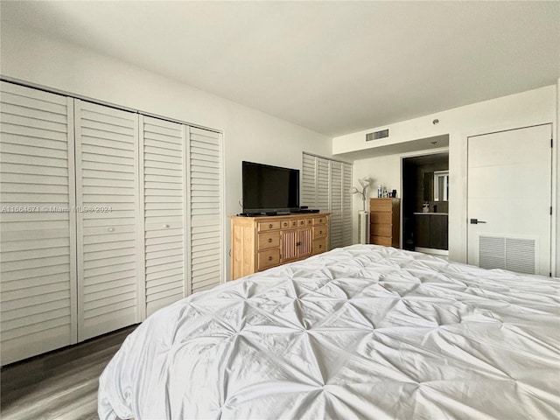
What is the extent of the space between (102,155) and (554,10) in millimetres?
3617

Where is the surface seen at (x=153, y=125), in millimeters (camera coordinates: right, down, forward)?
(-1305, -872, 2342)

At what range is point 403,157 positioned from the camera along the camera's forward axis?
4484 mm

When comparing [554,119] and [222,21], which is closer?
[222,21]

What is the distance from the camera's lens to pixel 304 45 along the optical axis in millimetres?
1872

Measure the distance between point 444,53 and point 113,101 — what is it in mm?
2994

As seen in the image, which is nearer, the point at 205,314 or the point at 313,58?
the point at 205,314

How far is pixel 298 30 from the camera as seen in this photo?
1.71m

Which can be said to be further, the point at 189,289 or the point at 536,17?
the point at 189,289

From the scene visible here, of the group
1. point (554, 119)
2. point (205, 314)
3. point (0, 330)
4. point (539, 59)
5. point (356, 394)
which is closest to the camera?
point (356, 394)

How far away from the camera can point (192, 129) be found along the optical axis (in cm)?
262

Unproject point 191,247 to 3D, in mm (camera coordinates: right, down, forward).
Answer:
(-1027, 430, 2623)

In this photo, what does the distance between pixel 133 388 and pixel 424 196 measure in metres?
6.26

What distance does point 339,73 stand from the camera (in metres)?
2.30

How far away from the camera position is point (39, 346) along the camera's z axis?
5.76ft

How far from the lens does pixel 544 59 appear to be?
210 cm

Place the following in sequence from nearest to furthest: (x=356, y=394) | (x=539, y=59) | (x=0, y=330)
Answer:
1. (x=356, y=394)
2. (x=0, y=330)
3. (x=539, y=59)

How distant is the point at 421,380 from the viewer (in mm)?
593

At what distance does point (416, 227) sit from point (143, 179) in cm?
572

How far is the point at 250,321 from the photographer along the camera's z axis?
891mm

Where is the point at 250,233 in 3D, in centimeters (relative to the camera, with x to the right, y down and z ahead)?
(-34, 27, 260)

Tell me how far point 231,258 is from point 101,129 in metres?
1.88

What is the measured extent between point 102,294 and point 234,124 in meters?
2.32
